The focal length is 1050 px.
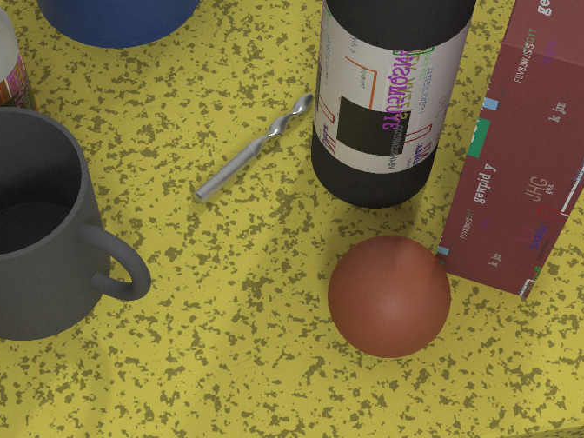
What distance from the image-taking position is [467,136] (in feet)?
2.182

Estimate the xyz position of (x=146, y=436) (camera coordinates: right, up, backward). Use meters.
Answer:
(-0.078, -0.116, -0.562)

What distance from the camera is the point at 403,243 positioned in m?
0.555

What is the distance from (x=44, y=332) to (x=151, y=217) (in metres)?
0.095

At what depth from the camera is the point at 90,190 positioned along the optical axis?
540 millimetres

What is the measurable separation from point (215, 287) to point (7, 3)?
0.840 ft

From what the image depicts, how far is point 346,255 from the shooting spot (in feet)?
1.852

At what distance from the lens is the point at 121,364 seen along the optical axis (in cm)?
58.2

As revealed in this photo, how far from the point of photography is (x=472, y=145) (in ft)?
1.654

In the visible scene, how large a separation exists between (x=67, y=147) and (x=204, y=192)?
102 mm

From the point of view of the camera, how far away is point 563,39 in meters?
0.439

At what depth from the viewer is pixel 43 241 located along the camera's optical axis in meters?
0.511

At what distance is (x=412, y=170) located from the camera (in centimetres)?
61.0

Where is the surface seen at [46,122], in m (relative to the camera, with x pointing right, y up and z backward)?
(-0.127, 0.050, -0.548)

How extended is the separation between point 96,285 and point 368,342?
6.01 inches

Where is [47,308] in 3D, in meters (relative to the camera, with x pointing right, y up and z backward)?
(-0.130, -0.047, -0.561)

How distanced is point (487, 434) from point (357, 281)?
0.113 meters

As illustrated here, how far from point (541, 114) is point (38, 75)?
1.147ft
